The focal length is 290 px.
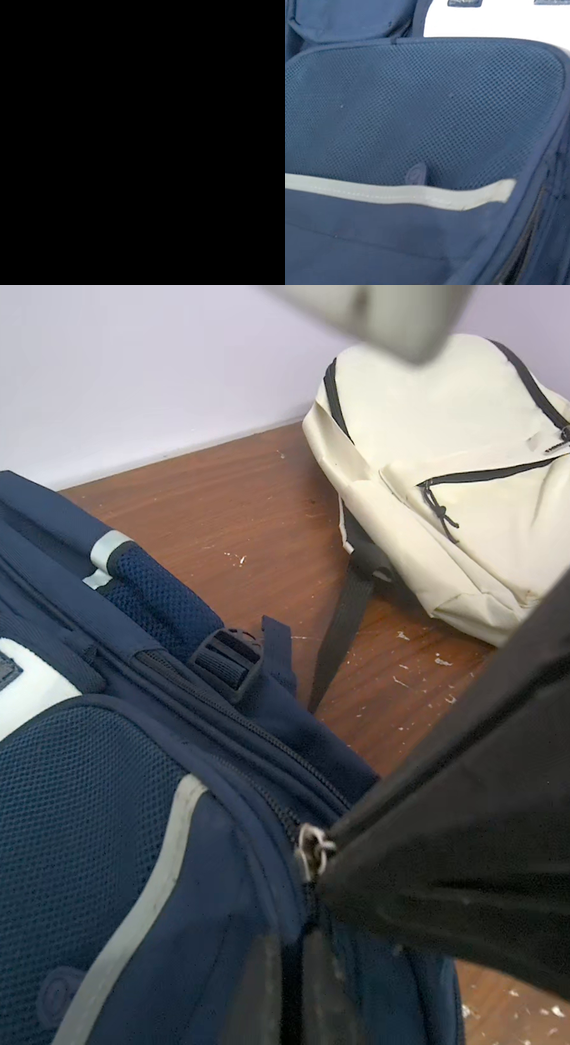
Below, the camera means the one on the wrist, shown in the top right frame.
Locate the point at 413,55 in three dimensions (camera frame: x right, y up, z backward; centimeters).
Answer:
(-0.6, 4.6, -17.1)

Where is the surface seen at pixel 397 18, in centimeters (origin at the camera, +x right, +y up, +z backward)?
(-1.8, 7.7, -20.3)

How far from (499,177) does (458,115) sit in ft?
0.125

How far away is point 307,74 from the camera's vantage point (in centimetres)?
20.6

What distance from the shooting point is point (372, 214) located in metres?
0.139

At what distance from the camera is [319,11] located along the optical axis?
23.4cm

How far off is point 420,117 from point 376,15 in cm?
9.3

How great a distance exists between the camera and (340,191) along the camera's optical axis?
0.153m

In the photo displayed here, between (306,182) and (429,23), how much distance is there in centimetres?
11.6

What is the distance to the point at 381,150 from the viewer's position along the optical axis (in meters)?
0.154

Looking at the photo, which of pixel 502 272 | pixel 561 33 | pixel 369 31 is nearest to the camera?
pixel 502 272

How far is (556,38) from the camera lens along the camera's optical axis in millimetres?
153

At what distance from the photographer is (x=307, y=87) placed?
20.0cm

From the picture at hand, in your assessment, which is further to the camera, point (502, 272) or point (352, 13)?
point (352, 13)

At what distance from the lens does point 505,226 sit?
106 mm

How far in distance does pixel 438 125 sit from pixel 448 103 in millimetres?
12

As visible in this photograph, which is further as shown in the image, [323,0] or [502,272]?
[323,0]

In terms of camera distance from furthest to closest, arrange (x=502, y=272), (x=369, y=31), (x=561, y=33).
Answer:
(x=369, y=31), (x=561, y=33), (x=502, y=272)

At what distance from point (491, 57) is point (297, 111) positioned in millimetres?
127

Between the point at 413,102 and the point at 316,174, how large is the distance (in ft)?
0.216

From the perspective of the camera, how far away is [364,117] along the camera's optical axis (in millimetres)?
167

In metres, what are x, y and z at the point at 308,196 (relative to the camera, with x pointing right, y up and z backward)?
(-0.063, -0.028, -0.164)
